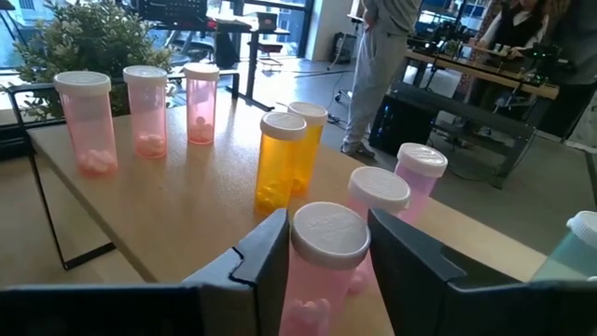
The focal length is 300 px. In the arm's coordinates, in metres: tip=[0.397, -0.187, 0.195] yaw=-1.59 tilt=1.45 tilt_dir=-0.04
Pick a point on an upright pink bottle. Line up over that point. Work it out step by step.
Upright pink bottle: at (326, 271)
Where the gripper would land: (306, 321)
Offset right in the image ≈ -0.003 m
Offset up in the image ≈ -0.019 m (measured parallel to the ground, though from here the point appears above the landing spot)
Image right, in the arm's axes = (cos(yaw), sin(yaw)) = (cos(-1.59), sin(-1.59)) = (-0.019, -1.000)
Image up, in the arm's axes = (-sin(yaw), cos(yaw)) = (1.000, -0.019)
Move = offset right × image right + offset up × image up = -0.003 × (-0.019, -1.000) + (-0.019) × (1.000, -0.019) = (-0.019, 0.003) m
Goal = tip + move = (0.397, -0.187) + (-0.019, 0.003) = (0.378, -0.184) m
Distance to move = √((-0.019)² + 0.003²) = 0.019 m
Lined up already (within 0.02 m)? 0.019 < 0.02, so yes
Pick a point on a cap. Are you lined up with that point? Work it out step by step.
Cap: at (328, 232)
Where the gripper would land: (306, 321)
Offset right in the image ≈ -0.003 m
Offset up in the image ≈ -0.012 m (measured parallel to the ground, though from here the point appears above the landing spot)
Image right, in the arm's axes = (cos(yaw), sin(yaw)) = (cos(-1.59), sin(-1.59)) = (-0.019, -1.000)
Image up, in the arm's axes = (-sin(yaw), cos(yaw)) = (1.000, -0.019)
Move = offset right × image right + offset up × image up = -0.003 × (-0.019, -1.000) + (-0.012) × (1.000, -0.019) = (-0.012, 0.003) m
Goal = tip + move = (0.397, -0.187) + (-0.012, 0.003) = (0.385, -0.184) m
Distance to move = √((-0.012)² + 0.003²) = 0.012 m
Lined up (within 0.02 m)? 0.012 < 0.02, so yes
